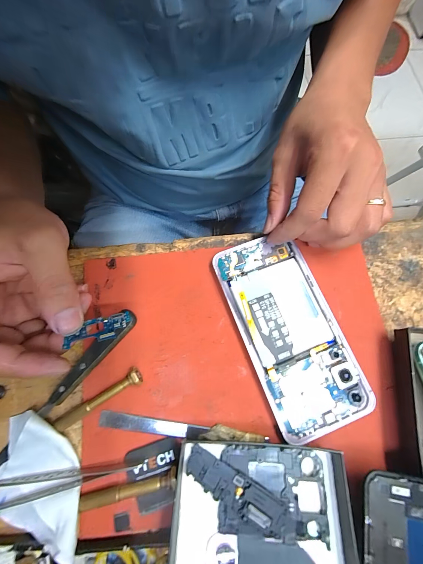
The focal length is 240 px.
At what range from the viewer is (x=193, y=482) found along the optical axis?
16.5cm

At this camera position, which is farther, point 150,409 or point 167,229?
point 167,229

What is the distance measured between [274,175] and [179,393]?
0.20 meters

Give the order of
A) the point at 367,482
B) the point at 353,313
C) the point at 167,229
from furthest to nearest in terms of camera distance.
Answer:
the point at 167,229 → the point at 353,313 → the point at 367,482

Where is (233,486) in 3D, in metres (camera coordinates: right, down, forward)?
(0.015, 0.136, 0.162)

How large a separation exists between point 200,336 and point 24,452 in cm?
14.7

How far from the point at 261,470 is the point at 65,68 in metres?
0.32

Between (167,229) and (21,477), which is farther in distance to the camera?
(167,229)

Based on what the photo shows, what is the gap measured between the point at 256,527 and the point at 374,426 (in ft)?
0.37

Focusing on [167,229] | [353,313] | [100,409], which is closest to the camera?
[100,409]

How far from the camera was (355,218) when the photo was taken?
0.18m

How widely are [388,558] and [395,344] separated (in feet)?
0.43

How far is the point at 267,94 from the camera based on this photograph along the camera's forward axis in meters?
0.26

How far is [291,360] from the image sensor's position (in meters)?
0.20

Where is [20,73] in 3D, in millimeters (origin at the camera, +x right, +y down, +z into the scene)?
(-144, -157, 184)

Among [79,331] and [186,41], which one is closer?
[79,331]

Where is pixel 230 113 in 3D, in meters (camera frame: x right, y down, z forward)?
(0.020, -0.179, 0.259)

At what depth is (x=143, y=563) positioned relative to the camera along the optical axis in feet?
0.54

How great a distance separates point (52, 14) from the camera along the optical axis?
0.521 feet

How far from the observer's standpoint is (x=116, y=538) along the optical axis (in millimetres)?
167

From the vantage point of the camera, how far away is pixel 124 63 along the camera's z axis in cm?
19.8

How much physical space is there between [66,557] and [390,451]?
22.9cm

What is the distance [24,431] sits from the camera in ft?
0.56
